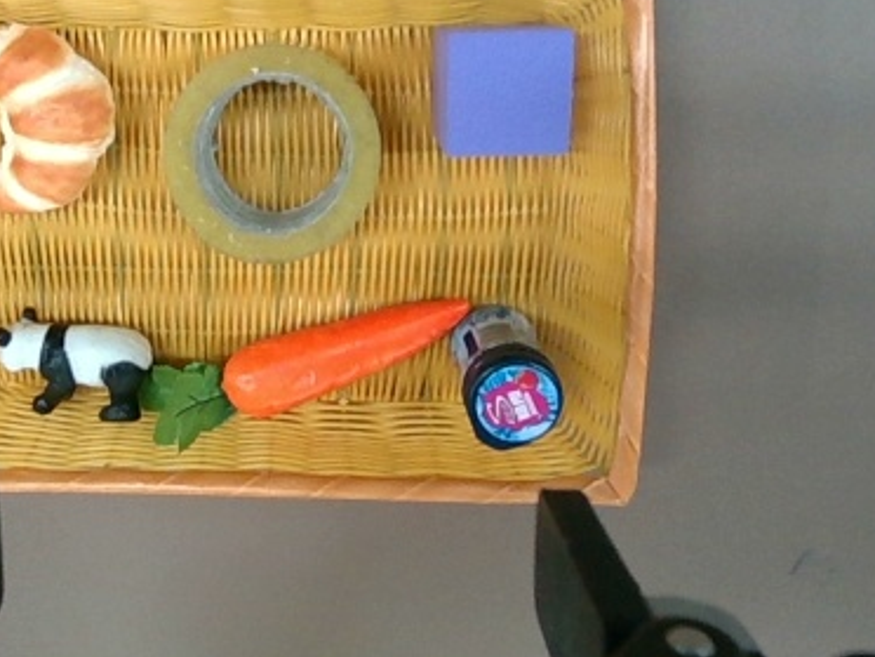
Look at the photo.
Which way should the camera turn, left or right, for the carrot to still be visible after whatever is at the centre of the current view has left the frame? Format: JSON
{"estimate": "left"}

Measured horizontally, which side edge of the photo is a longer distance from the carrot: right or left? Format: JSON
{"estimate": "right"}

Would shoving the tape leftward bring it closer to the middle of the picture? Format: JSON
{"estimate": "no"}

